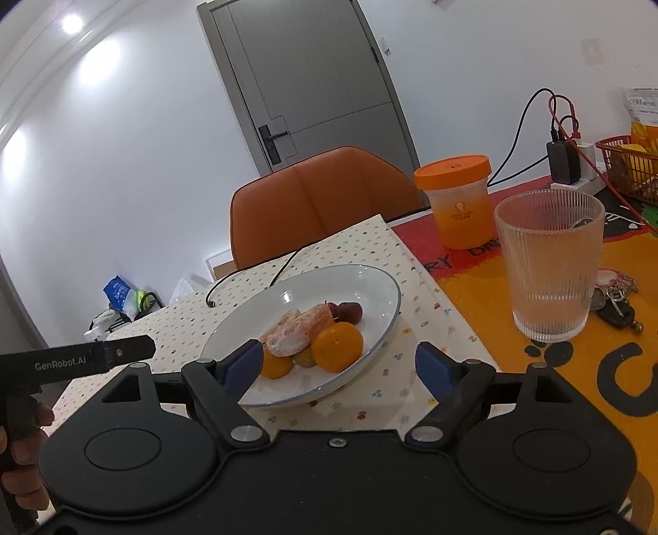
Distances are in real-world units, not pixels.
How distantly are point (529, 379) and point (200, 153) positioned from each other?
1899 mm

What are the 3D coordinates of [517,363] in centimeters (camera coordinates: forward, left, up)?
(19.9, -13.7, -6.9)

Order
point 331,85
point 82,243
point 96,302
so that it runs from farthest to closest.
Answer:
point 96,302 > point 82,243 > point 331,85

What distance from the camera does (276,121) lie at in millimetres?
1572

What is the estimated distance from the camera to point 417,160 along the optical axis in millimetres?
1719

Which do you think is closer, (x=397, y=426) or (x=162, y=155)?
(x=397, y=426)

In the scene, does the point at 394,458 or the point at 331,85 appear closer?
the point at 394,458

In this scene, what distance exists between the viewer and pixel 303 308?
0.362 meters

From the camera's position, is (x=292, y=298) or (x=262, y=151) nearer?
(x=292, y=298)

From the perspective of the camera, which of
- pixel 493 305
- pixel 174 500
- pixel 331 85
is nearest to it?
pixel 174 500

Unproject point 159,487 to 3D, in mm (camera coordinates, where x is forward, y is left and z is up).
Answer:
(36, 30, -36)

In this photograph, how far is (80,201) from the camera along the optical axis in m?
1.561

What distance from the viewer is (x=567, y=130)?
36.7 centimetres

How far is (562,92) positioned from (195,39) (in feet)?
6.197

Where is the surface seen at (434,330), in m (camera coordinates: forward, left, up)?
(0.262, -0.085, -0.052)

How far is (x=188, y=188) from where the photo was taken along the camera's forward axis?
1660 mm

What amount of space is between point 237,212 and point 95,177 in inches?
68.16

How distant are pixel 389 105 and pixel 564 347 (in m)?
1.746

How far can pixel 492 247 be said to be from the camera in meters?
0.364

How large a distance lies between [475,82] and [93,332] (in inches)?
101.54

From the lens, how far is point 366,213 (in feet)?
2.522

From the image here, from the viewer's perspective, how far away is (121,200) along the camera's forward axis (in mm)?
1620

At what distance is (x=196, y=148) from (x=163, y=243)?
2.122 feet
